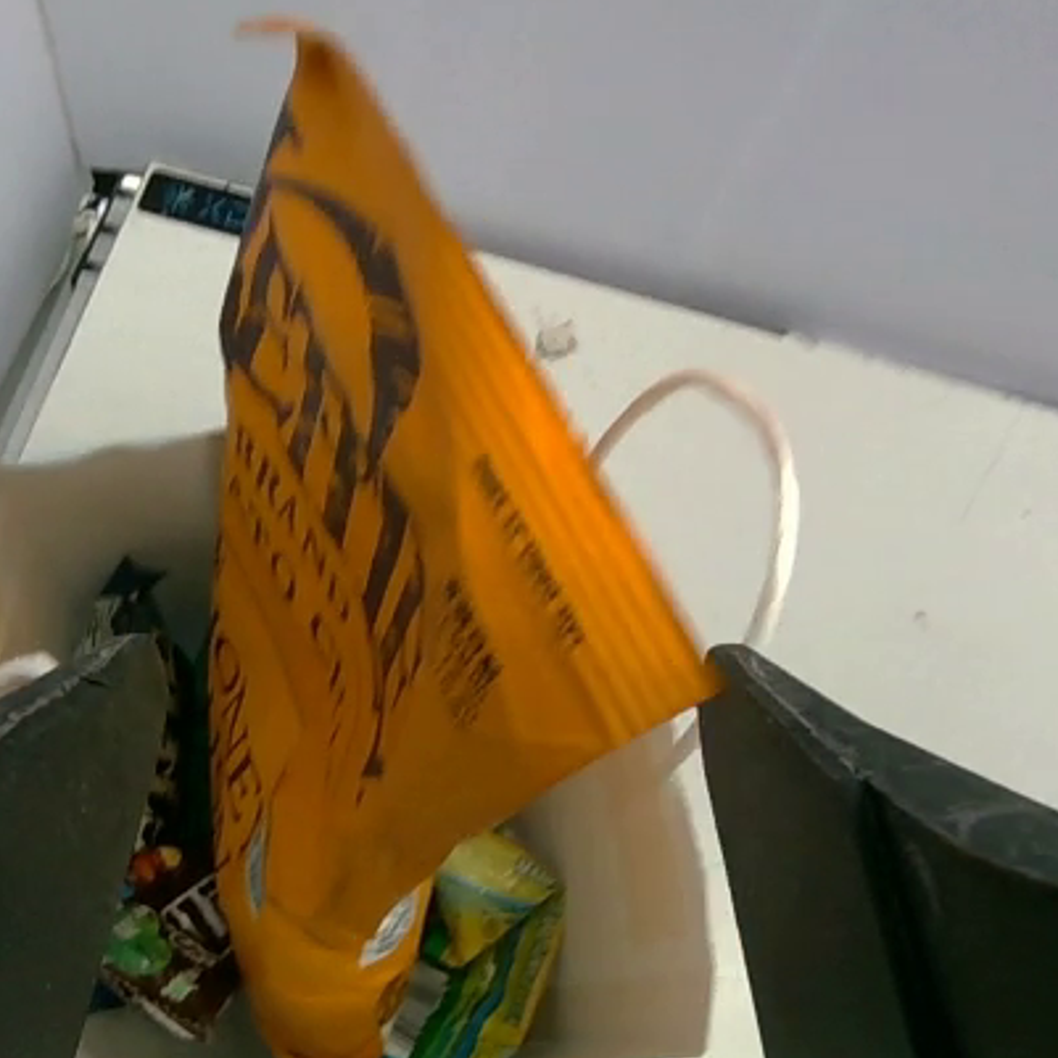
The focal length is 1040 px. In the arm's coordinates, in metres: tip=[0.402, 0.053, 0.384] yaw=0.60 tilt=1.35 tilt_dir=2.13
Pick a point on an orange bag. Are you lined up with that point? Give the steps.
Orange bag: at (444, 618)
Where the gripper would land, going straight down: (304, 934)
Error right in the picture ≈ 0.003 m
Error up in the picture ≈ 0.008 m
Picture right, in the arm's axes = (cos(yaw), sin(yaw)) = (cos(0.60), sin(0.60)) = (0.825, 0.565)
Picture up, in the arm's axes = (-sin(yaw), cos(yaw)) = (-0.565, 0.825)
Move = error right × picture right + error up × picture up = 0.003 × (0.825, 0.565) + 0.008 × (-0.565, 0.825) = (-0.002, 0.008) m
New position = tip + move = (0.402, 0.053) + (-0.002, 0.008) = (0.400, 0.061) m
Distance to move = √((-0.002)² + 0.008²) = 0.008 m
Lined up (within 0.02 m)? 0.008 < 0.02, so yes
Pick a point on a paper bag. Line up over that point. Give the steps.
Paper bag: at (631, 974)
Where the gripper would land, going straight down: (304, 934)
Error right in the picture ≈ 0.078 m
Error up in the picture ≈ -0.031 m
Picture right, in the arm's axes = (cos(yaw), sin(yaw)) = (cos(0.60), sin(0.60)) = (0.825, 0.565)
Picture up, in the arm's axes = (-sin(yaw), cos(yaw)) = (-0.565, 0.825)
Move = error right × picture right + error up × picture up = 0.078 × (0.825, 0.565) + (-0.031) × (-0.565, 0.825) = (0.082, 0.018) m
New position = tip + move = (0.402, 0.053) + (0.082, 0.018) = (0.484, 0.071) m
Distance to move = √(0.082² + 0.018²) = 0.084 m
Lined up before the move (within 0.02 m)? 0.084 ≥ 0.02, so no
